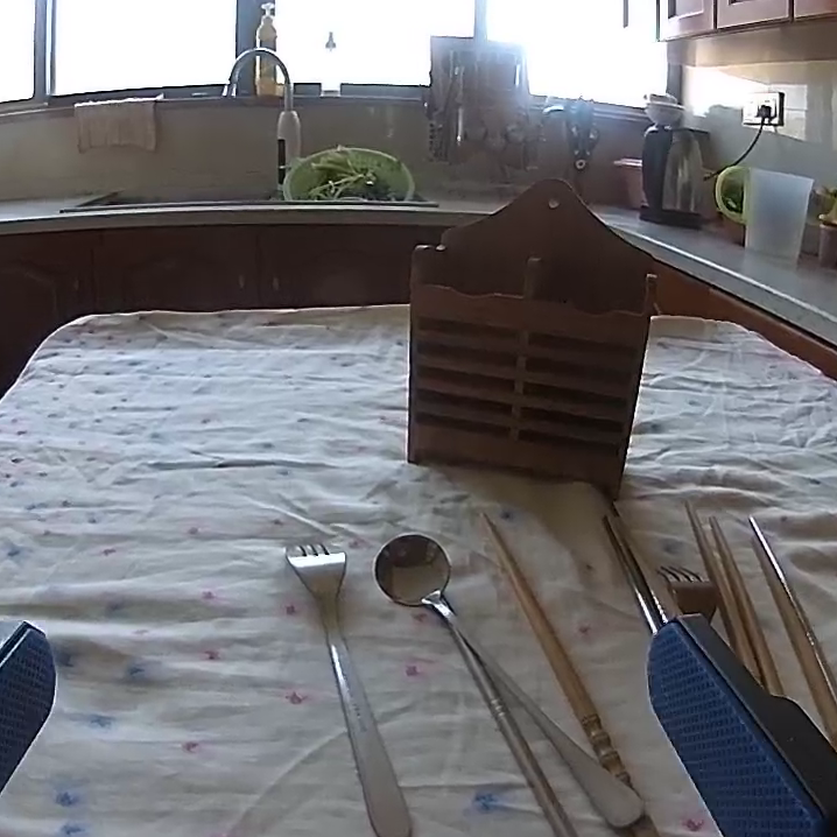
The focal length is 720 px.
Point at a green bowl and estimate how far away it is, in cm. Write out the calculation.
Location: (350, 176)
Opposite edges: (286, 174), (410, 174)
Size in the image = 410 - 286 = 124 px
Real size ≈ 29.8 cm
Depth = focal length · real size / size in the image = 720 · 29.8 / 124 = 173.0 cm
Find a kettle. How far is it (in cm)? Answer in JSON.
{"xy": [674, 176], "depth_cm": 143.3}
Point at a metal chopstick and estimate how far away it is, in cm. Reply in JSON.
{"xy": [540, 776], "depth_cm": 22.9}
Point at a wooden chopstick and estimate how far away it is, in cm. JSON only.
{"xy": [557, 666], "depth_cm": 28.7}
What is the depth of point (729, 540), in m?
0.378
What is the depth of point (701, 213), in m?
1.471
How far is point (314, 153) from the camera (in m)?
1.863
